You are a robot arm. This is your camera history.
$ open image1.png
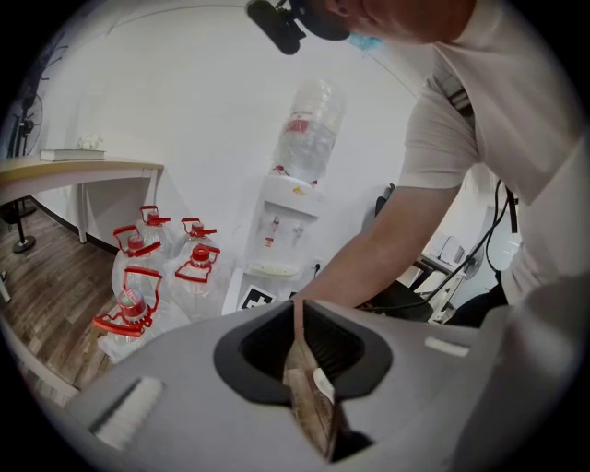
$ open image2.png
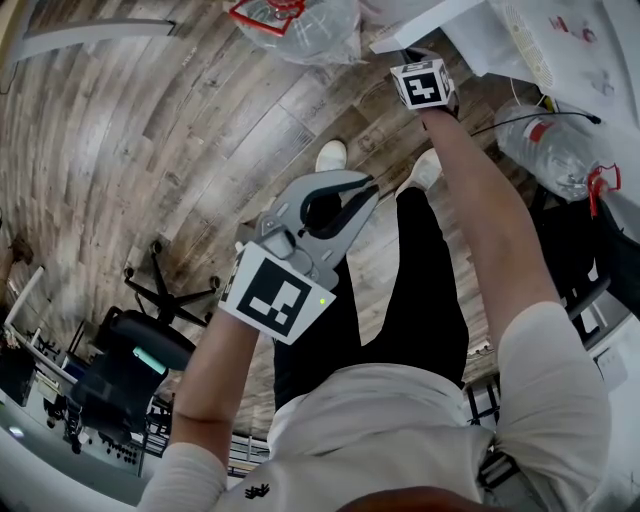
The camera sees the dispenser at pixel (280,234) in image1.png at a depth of 62.0 cm.
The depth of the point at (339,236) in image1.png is 102.6 cm.
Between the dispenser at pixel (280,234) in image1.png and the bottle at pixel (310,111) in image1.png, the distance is 56.1 cm.
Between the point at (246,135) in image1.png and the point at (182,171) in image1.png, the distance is 42.9 cm.
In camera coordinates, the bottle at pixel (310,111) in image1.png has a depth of 47.5 cm.
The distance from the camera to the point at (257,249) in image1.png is 61.7 cm.
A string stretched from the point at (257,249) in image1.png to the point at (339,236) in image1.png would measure 65.2 cm.
